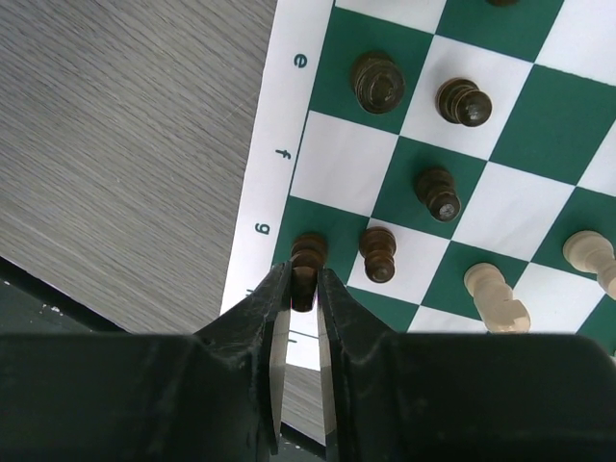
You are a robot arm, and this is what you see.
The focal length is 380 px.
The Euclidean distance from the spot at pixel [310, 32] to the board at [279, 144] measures 4.3 centimeters.
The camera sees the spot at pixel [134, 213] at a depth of 17.8 centimeters.
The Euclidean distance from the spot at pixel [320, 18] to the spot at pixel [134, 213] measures 11.9 centimeters.
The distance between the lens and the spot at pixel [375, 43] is 13.4 centimeters.
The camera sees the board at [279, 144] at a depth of 15.5 centimeters.
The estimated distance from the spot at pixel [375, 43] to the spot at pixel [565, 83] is 6.9 centimeters.
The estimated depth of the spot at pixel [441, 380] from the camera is 3.2 centimeters.
